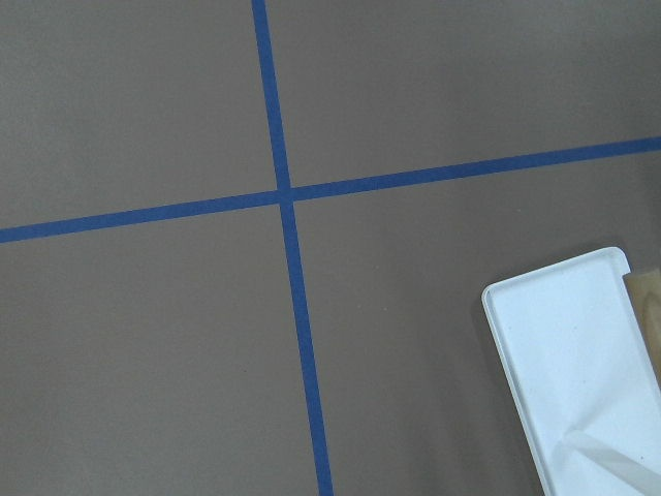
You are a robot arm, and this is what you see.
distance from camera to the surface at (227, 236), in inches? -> 13.6
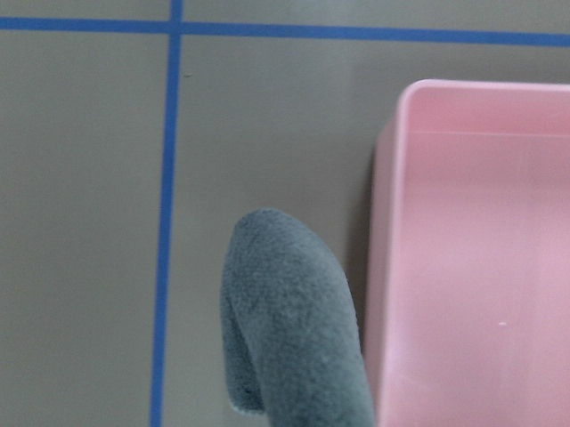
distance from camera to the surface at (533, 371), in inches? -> 13.0
